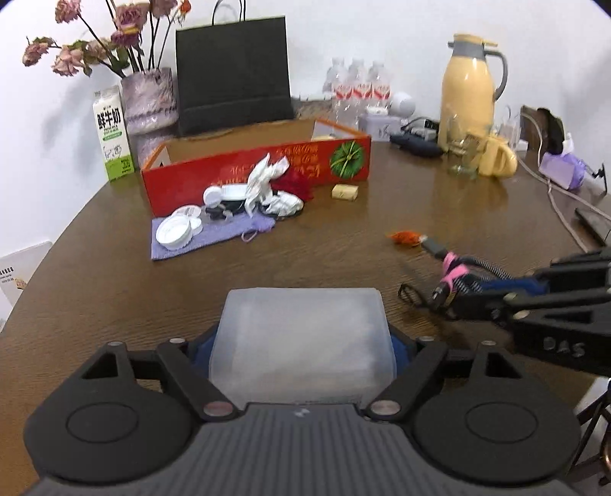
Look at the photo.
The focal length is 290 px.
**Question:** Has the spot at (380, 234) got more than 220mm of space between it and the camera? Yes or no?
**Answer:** Yes.

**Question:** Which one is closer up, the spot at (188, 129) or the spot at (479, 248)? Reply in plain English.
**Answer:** The spot at (479, 248) is in front.

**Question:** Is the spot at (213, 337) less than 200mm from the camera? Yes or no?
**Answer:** Yes.

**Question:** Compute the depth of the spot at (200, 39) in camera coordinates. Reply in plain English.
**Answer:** Roughly 451mm.

